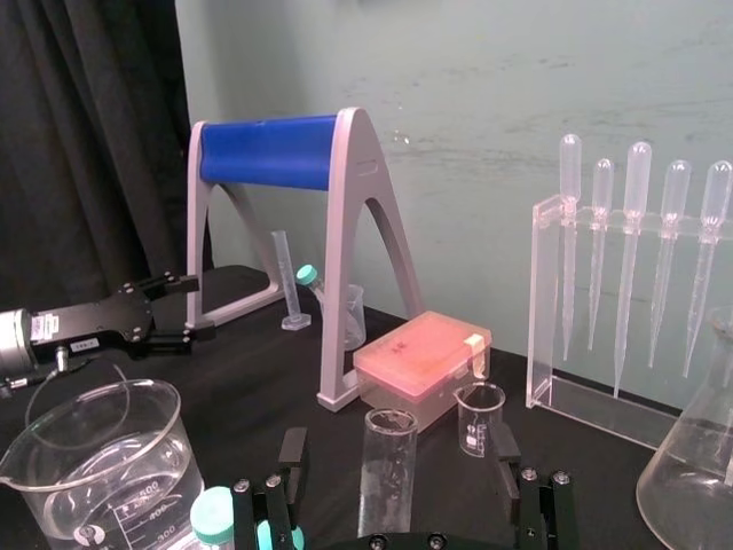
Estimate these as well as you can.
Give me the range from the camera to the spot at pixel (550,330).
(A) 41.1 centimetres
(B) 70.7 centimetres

(A)

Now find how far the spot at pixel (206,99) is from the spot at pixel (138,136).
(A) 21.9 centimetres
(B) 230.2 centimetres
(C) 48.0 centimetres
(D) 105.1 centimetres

(C)

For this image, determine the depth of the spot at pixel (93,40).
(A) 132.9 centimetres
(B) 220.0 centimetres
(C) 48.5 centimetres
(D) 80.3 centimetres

(D)

